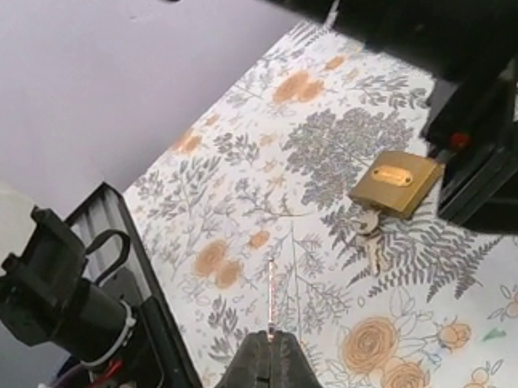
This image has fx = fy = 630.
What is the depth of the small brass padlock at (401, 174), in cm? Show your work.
Real size ≈ 4.8 cm
Edges: (377, 208), (416, 155)
Apparent size = √((416 − 377)² + (208 − 155)²) = 66 px
Depth = focal length × real size / apparent size = 630 × 4.8 / 66 = 45.8 cm
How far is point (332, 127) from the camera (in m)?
0.567
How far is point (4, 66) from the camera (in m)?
0.710
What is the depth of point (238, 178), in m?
0.619
